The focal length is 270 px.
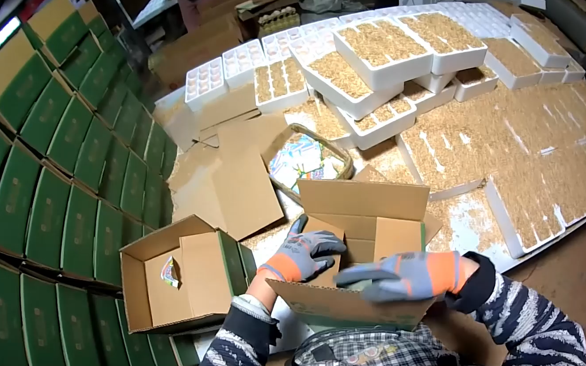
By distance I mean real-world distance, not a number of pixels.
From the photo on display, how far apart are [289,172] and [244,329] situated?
47.8cm

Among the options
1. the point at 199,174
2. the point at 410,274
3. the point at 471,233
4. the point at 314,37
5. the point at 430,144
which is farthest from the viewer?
the point at 314,37

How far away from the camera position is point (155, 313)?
0.527 m

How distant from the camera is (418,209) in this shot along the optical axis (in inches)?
18.50

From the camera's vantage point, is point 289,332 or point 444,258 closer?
point 444,258

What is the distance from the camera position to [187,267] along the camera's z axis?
525 millimetres

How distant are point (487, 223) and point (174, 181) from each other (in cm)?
100.4

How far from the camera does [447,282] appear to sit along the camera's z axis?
276mm

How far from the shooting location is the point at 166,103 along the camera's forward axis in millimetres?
1187

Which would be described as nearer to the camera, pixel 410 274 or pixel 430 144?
pixel 410 274

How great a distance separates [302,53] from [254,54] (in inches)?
11.27

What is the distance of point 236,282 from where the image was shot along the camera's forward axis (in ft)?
1.785

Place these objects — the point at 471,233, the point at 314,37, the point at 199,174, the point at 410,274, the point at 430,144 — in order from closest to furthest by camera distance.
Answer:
the point at 410,274 → the point at 471,233 → the point at 430,144 → the point at 199,174 → the point at 314,37

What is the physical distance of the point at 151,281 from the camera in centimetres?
57.6

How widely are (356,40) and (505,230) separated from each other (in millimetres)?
650

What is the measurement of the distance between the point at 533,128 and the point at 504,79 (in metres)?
0.208

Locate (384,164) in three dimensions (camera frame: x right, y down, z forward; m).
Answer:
(0.266, -0.056, 0.759)

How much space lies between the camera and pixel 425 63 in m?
0.580

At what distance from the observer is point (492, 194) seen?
22.92 inches

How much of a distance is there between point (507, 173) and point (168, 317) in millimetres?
936

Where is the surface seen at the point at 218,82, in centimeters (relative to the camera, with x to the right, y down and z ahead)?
(-32.2, -41.9, 105.4)

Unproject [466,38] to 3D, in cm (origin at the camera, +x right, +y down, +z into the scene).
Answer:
(44.9, -41.7, 55.7)
